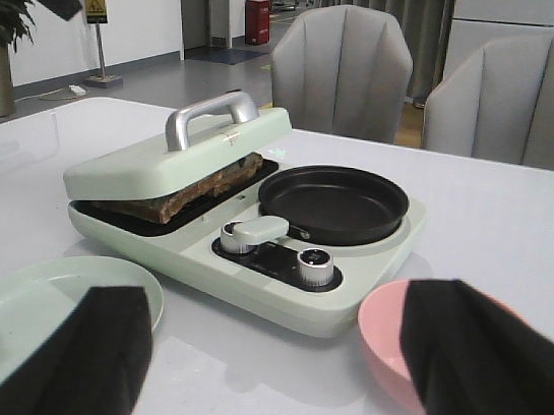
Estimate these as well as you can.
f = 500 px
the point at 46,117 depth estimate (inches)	41
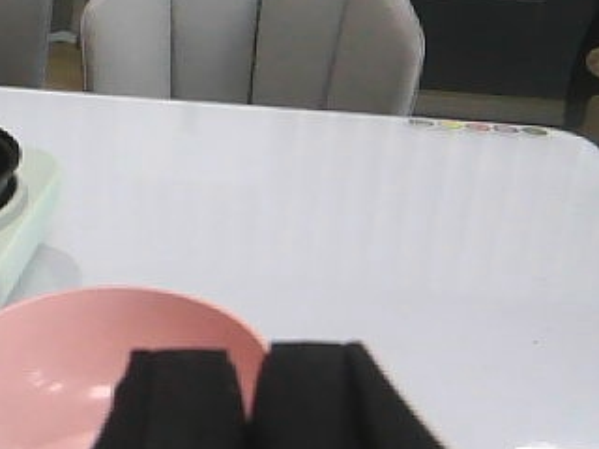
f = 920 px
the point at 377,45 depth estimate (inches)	49
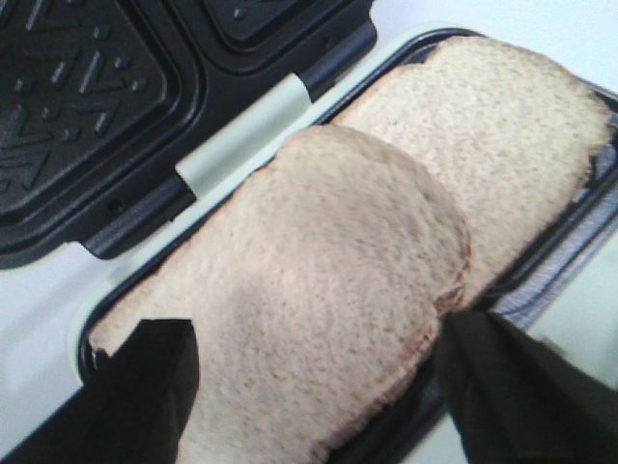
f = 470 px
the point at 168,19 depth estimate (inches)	7
